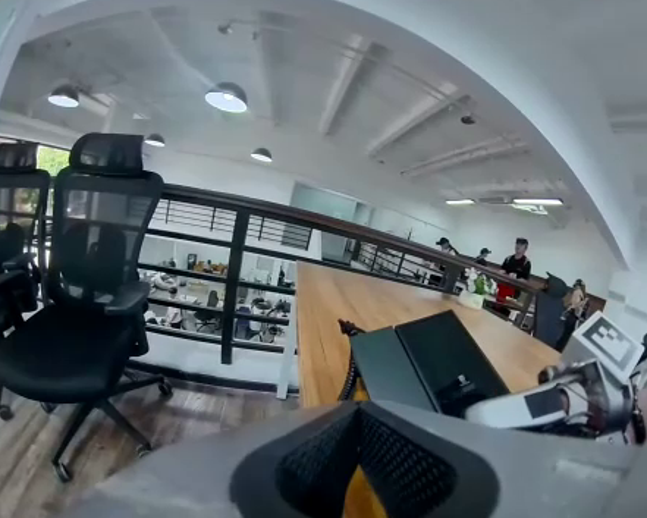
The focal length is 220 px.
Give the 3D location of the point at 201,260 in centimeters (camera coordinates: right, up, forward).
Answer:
(-298.6, 1.8, 517.9)

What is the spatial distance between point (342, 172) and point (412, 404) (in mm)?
6066

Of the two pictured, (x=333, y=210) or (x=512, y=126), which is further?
(x=333, y=210)

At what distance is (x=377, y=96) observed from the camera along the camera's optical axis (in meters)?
3.52

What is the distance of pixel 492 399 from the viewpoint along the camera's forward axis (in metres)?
0.12

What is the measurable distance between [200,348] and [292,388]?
587 mm

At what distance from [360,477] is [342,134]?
626.3cm

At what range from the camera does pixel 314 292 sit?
2.004ft

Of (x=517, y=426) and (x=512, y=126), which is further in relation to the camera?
(x=512, y=126)

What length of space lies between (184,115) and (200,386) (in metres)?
6.06

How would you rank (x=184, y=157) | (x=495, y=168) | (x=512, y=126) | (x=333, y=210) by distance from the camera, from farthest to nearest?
(x=333, y=210)
(x=184, y=157)
(x=495, y=168)
(x=512, y=126)

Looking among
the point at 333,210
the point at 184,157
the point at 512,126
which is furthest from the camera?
the point at 333,210

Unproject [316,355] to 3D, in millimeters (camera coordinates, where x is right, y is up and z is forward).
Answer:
(-13, -144, 310)

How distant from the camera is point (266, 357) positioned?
1238 millimetres

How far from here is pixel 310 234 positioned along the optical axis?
19.902 ft

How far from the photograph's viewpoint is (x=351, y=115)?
443.5 cm

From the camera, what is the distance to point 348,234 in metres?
1.07

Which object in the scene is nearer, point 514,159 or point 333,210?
point 514,159

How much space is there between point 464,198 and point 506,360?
243.55 inches

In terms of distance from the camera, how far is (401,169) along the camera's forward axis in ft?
19.00

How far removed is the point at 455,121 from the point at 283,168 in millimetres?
3885

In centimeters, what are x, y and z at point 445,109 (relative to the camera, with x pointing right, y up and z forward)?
(191.0, 254.9, 303.6)

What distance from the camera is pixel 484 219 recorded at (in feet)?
16.94
